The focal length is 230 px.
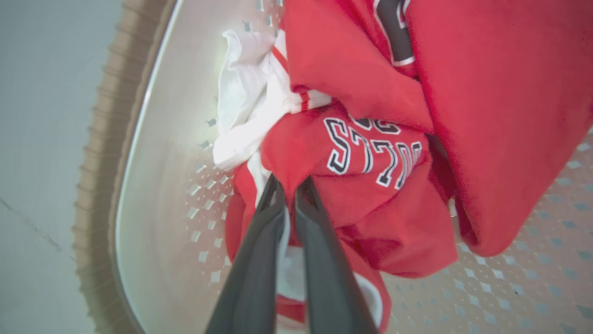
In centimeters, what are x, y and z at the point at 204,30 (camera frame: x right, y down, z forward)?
(-4.3, -6.1, 10.4)

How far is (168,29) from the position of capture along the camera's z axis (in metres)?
0.090

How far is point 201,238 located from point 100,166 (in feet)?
0.234

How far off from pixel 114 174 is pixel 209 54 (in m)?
0.070

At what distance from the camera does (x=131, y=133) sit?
93 mm

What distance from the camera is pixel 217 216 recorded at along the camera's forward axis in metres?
0.152

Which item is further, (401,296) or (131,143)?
(401,296)

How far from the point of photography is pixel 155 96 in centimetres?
9.8

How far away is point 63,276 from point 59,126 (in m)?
0.203

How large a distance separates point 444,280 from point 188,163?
0.630 ft

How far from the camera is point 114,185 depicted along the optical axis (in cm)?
9.2

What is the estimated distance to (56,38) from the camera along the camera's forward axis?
0.795 feet

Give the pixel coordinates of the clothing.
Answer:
(371, 152)

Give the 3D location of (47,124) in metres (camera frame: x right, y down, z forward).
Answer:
(-0.302, -0.044, 0.258)

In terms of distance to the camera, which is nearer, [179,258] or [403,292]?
[179,258]

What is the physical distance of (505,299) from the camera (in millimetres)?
126

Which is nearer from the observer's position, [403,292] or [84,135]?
[403,292]

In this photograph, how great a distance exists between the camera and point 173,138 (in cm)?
11.4

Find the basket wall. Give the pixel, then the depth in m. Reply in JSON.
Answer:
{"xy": [153, 163], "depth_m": 0.108}
